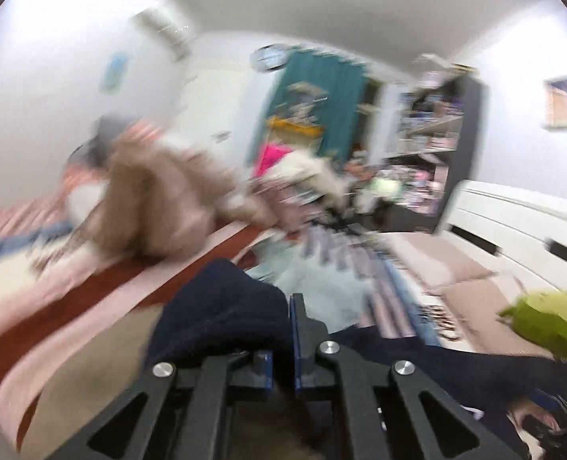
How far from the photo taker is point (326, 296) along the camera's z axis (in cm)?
45.0

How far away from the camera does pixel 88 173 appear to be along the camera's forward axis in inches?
24.29

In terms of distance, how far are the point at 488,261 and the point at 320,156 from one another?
2270 millimetres

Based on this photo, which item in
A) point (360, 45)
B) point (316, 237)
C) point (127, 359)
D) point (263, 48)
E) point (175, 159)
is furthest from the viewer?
point (263, 48)

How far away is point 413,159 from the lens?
2083 millimetres

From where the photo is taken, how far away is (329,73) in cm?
259.9

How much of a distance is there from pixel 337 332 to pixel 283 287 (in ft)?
0.435

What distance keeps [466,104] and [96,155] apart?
7.329 ft

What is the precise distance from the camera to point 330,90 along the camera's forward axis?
2651 millimetres

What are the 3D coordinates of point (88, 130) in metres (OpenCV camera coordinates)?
(-1.834, -0.958, 1.607)

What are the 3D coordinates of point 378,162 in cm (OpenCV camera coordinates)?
(122.4, -87.6, 290.4)

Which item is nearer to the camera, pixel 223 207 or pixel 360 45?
pixel 223 207

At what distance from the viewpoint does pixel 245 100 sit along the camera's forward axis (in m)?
2.876

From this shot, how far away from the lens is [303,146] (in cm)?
280.2

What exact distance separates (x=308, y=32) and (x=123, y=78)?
7.302 ft

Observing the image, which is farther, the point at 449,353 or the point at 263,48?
the point at 263,48

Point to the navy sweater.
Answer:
(220, 314)

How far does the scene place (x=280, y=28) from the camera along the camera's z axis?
235.2cm
